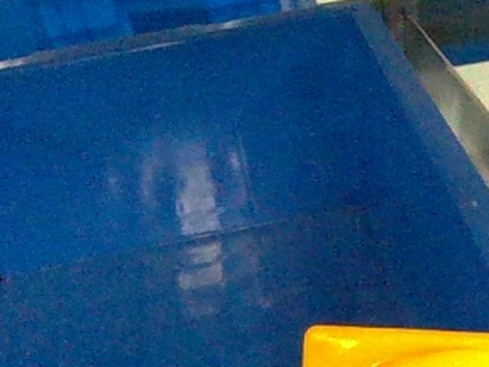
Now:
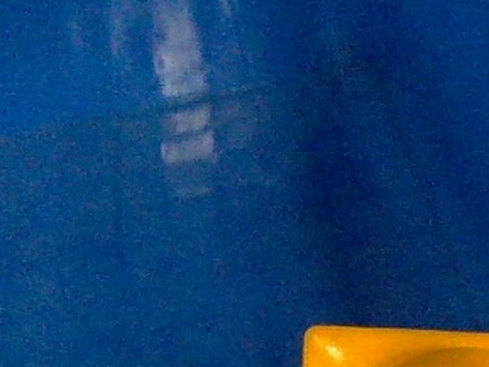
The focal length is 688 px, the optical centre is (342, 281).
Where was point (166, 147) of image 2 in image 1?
[183, 275]
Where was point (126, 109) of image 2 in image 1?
[150, 243]
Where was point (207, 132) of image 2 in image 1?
[217, 263]
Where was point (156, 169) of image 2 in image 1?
[173, 294]
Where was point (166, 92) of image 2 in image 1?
[184, 230]
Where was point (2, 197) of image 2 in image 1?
[43, 315]
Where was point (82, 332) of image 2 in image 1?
out of view
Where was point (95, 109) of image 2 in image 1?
[125, 243]
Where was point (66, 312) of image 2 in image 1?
out of view
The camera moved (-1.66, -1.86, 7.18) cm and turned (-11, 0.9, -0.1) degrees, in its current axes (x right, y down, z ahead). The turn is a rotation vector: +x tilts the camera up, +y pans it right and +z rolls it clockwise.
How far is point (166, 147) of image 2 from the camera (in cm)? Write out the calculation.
Same point in image 1: (183, 275)
Lens distortion: small
Without the rotation = (183, 275) rotated by (11, -0.9, 0.1) degrees = (168, 140)
Disparity in y = 140 - 147 = -7 px, too small to triangulate
Estimated depth ~ 44.0 cm
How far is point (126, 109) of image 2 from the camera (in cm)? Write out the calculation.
Same point in image 1: (150, 243)
Lens distortion: small
Without the rotation = (150, 243) rotated by (11, -0.9, 0.1) degrees = (133, 107)
Disparity in x = 133 - 126 = 7 px, too small to triangulate
Estimated depth ~ 45.9 cm
